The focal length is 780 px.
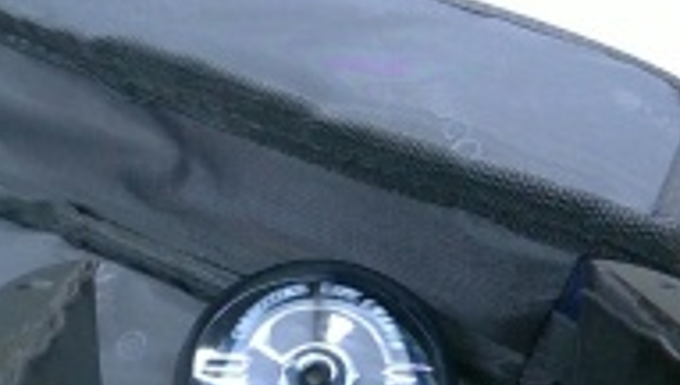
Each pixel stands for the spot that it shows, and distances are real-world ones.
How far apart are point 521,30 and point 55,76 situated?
102mm

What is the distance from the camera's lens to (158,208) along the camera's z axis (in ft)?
0.535

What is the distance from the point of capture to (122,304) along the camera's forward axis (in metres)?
0.160

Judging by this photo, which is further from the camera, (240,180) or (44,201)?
(44,201)

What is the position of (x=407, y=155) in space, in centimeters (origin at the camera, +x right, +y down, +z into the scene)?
(1.1, -0.6, 13.1)

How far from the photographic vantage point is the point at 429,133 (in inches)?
5.25

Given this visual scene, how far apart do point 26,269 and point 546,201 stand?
10.9 centimetres

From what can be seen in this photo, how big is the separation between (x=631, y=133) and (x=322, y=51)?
6.0 cm

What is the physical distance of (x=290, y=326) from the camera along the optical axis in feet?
0.456

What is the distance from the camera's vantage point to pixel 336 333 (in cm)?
13.8

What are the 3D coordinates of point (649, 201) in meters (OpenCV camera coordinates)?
(0.048, 0.002, 0.126)

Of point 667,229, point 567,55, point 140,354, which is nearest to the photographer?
point 667,229

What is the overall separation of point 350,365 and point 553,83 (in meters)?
0.071

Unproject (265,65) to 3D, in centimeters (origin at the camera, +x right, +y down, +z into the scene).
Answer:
(-1.4, -2.3, 14.4)

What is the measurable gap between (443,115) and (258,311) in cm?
4.8

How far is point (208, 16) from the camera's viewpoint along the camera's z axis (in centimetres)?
16.4

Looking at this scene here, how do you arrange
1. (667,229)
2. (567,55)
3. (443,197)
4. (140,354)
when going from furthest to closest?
(567,55) → (140,354) → (443,197) → (667,229)

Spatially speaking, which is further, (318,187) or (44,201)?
(44,201)

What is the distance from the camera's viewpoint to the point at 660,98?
0.536ft

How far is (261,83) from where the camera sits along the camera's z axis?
0.138 meters

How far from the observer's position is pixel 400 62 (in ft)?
0.515
